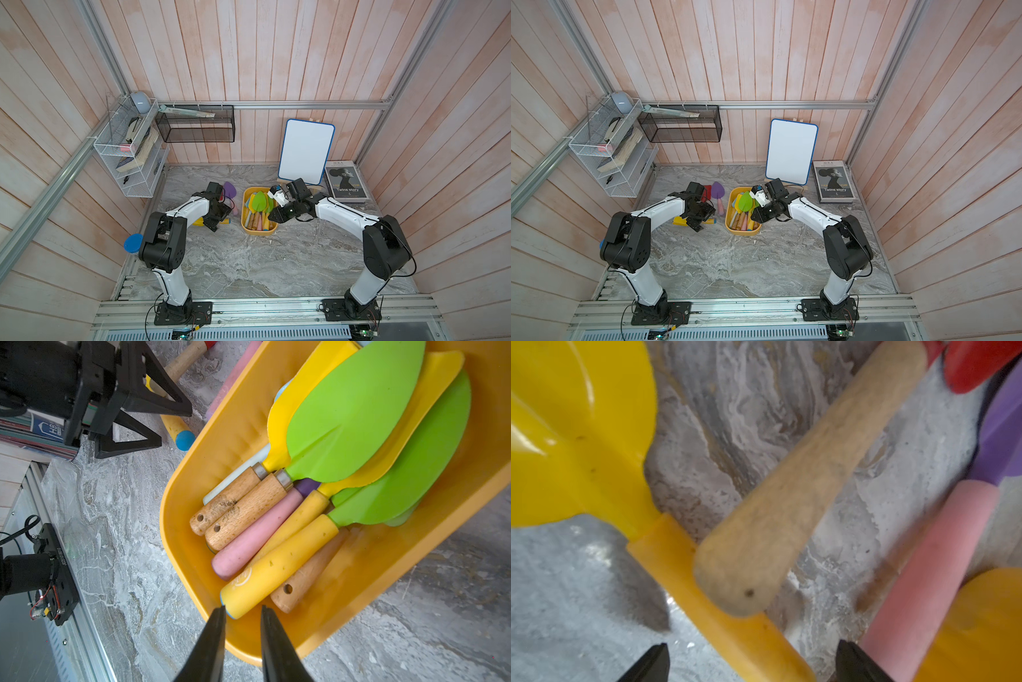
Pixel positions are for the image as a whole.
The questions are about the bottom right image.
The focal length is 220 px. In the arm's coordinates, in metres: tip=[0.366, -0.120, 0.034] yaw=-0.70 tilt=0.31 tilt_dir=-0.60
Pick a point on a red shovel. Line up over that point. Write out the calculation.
Red shovel: at (975, 355)
Where the gripper would land: (752, 650)
Error right in the picture ≈ 0.092 m
Error up in the picture ≈ 0.105 m
Picture right, in the arm's axes = (cos(yaw), sin(yaw)) = (cos(-0.70), sin(-0.70)) = (0.765, -0.644)
Picture up, in the arm's axes = (-sin(yaw), cos(yaw)) = (0.644, 0.765)
Move = error right × picture right + error up × picture up = 0.092 × (0.765, -0.644) + 0.105 × (0.644, 0.765) = (0.138, 0.021) m
New position = tip + move = (0.366, -0.120) + (0.138, 0.021) = (0.504, -0.099) m
Distance to move = √(0.138² + 0.021²) = 0.140 m
Already lined up (within 0.02 m)? 0.140 ≥ 0.02, so no
